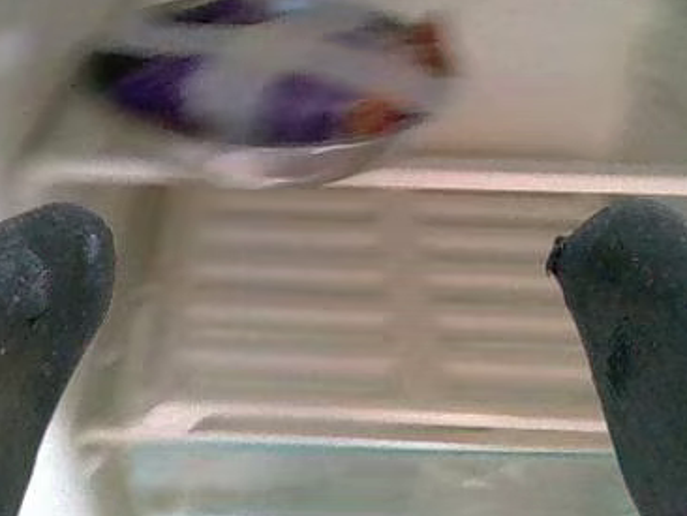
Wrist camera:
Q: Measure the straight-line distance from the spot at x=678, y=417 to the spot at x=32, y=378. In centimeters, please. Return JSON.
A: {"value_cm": 6.6}
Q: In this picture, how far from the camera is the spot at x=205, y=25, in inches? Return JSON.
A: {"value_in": 12.1}
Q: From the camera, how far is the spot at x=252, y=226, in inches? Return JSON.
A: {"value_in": 19.9}
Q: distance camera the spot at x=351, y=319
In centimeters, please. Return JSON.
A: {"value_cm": 45.1}
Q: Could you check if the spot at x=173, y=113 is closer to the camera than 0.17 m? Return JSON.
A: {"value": false}
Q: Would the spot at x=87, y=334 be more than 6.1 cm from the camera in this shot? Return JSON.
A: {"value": true}
